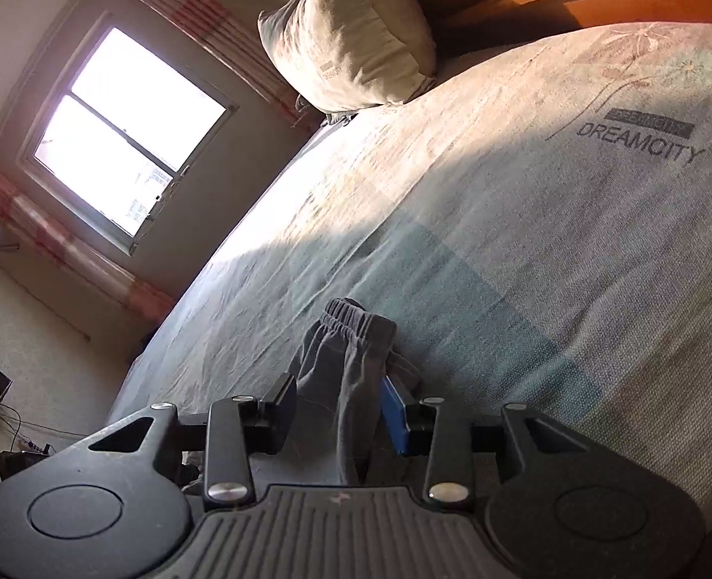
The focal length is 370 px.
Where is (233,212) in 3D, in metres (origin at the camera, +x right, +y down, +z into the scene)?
(-0.870, -0.554, 2.530)

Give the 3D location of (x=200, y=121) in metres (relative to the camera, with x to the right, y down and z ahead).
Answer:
(-1.097, -1.211, 2.330)

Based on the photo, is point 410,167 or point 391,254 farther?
point 410,167

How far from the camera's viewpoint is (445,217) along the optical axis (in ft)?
0.95

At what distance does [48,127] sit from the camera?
201.4 cm

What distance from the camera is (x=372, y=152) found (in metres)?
0.57

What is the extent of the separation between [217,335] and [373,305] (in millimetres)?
417

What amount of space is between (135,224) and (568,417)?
3.09 meters

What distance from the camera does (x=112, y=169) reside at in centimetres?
233.6

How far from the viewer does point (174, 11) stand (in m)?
1.72

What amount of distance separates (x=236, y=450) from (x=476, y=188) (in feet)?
0.87

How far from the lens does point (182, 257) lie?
2.60 m

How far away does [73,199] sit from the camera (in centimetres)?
229.0

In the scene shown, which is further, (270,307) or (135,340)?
(135,340)

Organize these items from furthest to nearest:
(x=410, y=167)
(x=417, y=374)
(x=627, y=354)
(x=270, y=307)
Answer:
(x=270, y=307), (x=410, y=167), (x=417, y=374), (x=627, y=354)

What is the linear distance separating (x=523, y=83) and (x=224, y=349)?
0.53 meters

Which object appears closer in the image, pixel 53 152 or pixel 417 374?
pixel 417 374

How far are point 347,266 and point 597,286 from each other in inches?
10.53

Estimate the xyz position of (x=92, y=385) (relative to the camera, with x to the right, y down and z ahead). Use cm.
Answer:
(-188.5, 68.1, 214.6)

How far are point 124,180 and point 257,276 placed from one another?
251.1cm

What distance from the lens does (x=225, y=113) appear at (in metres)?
2.28

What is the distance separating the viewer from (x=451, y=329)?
8.29 inches

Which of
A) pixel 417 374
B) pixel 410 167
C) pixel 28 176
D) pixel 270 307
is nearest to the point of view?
pixel 417 374
